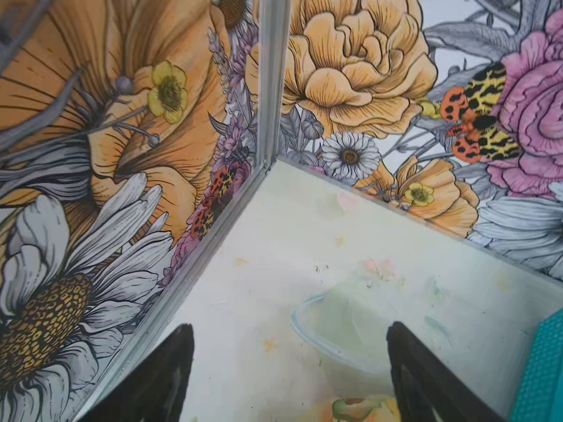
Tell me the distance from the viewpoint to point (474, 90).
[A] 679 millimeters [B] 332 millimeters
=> B
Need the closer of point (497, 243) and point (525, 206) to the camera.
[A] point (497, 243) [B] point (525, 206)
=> B
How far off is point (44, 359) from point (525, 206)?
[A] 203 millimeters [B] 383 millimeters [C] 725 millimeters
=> C
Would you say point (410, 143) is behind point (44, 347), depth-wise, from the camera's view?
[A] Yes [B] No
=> A
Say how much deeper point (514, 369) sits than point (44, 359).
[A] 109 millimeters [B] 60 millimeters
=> A
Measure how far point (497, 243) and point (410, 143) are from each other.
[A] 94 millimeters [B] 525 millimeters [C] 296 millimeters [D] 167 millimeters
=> C
